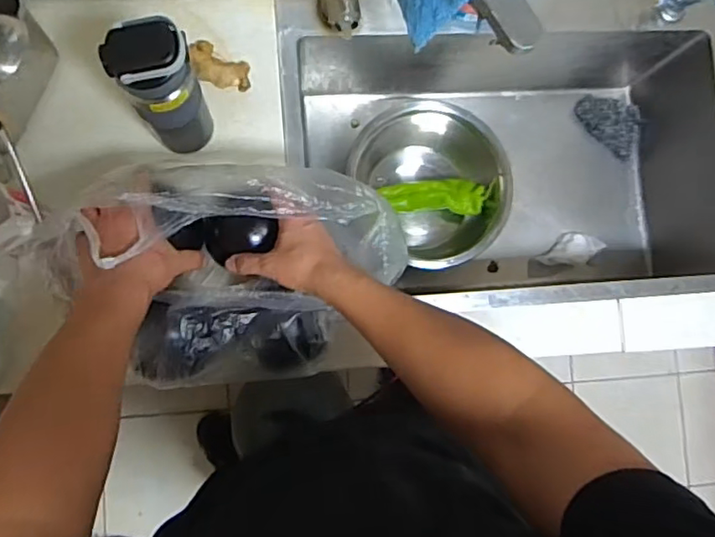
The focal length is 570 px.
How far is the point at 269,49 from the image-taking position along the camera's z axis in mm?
766

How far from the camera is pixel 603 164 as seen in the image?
40.50 inches

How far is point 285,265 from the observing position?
23.12 inches

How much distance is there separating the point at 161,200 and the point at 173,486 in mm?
1125

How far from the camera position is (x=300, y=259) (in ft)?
1.895

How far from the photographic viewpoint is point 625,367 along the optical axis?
1.667 metres

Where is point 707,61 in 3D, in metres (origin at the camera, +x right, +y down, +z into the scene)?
(0.532, -0.314, 0.868)

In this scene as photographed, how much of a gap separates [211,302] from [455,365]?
0.289 m

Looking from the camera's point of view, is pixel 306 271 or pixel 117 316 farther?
pixel 306 271

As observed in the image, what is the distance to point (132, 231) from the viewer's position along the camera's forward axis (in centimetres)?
56.2

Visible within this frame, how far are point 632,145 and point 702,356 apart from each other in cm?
101.7

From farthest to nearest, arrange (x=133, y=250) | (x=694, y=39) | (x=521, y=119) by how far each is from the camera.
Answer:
(x=521, y=119), (x=694, y=39), (x=133, y=250)

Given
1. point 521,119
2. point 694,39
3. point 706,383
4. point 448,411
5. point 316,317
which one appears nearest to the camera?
point 448,411

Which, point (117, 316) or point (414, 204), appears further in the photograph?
point (414, 204)

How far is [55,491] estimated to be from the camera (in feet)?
1.168

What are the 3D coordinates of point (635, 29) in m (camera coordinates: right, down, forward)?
(0.416, -0.356, 0.853)

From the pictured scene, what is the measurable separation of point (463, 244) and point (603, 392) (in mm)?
1070

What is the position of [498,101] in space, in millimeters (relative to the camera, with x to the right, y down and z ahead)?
(254, -302, 1031)

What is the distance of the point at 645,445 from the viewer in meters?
1.729

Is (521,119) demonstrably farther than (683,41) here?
Yes

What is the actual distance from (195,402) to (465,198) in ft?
3.152

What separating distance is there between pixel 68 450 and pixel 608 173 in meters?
0.960

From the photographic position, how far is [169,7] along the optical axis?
75.6 cm
